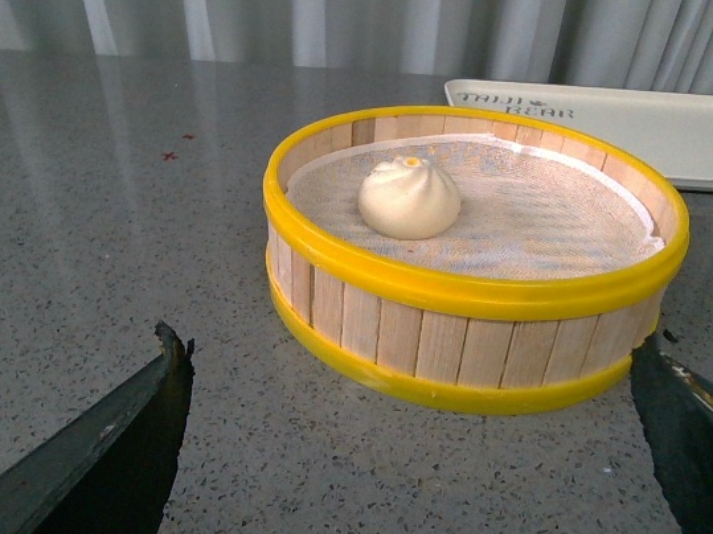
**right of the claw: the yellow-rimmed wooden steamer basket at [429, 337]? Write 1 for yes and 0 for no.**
1

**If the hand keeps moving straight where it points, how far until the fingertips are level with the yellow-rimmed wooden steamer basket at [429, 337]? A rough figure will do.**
Roughly 3 inches.

